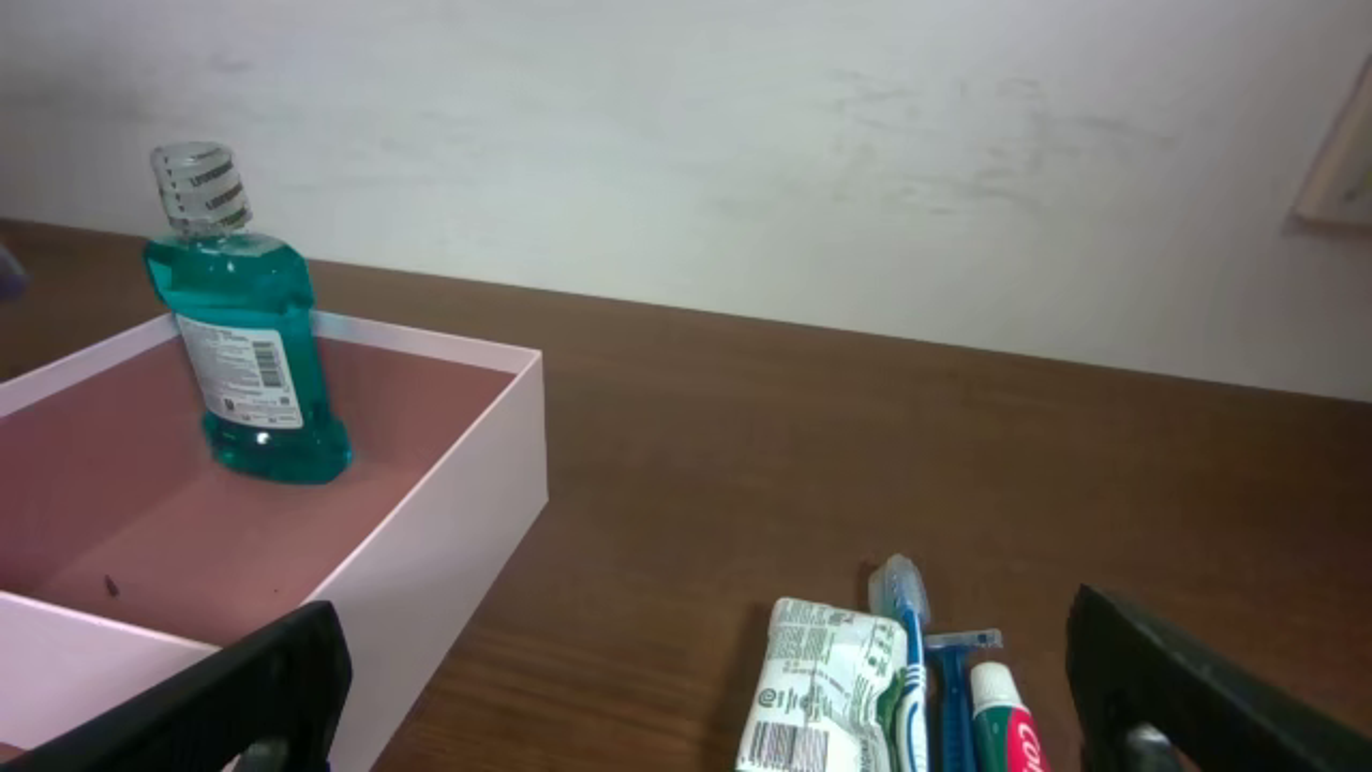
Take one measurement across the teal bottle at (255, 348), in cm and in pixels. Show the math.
True size ≈ 17.3 cm
Opposite edges: (183, 144), (302, 482)
Size in the image = √((302 − 183)² + (482 − 144)²) = 358 px
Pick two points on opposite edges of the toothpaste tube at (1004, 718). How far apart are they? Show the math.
True size ≈ 2.0 cm
Opposite edges: (975, 722), (1030, 715)
Size in the image = √((1030 − 975)² + (722 − 715)²) = 55 px
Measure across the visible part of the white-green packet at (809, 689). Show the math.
True size ≈ 5.3 cm
Opposite edges: (759, 684), (897, 698)
Size in the image = √((897 − 759)² + (698 − 684)²) = 139 px
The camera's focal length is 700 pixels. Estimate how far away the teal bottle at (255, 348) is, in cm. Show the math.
Depth = focal length × true size / size in the image = 700 × 17.3 / 358 = 33.8 cm
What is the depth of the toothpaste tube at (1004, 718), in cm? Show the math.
Depth = focal length × true size / size in the image = 700 × 2.0 / 55 = 25.5 cm
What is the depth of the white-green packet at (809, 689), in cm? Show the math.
Depth = focal length × true size / size in the image = 700 × 5.3 / 139 = 26.7 cm
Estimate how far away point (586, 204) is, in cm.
60.8
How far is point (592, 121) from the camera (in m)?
0.575
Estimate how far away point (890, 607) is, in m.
0.313
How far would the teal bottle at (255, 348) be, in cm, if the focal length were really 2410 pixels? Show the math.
Depth = focal length × true size / size in the image = 2410 × 17.3 / 358 = 116.5 cm
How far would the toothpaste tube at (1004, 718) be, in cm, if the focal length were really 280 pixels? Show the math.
Depth = focal length × true size / size in the image = 280 × 2.0 / 55 = 10.2 cm
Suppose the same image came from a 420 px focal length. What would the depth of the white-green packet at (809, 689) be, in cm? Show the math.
Depth = focal length × true size / size in the image = 420 × 5.3 / 139 = 16.0 cm
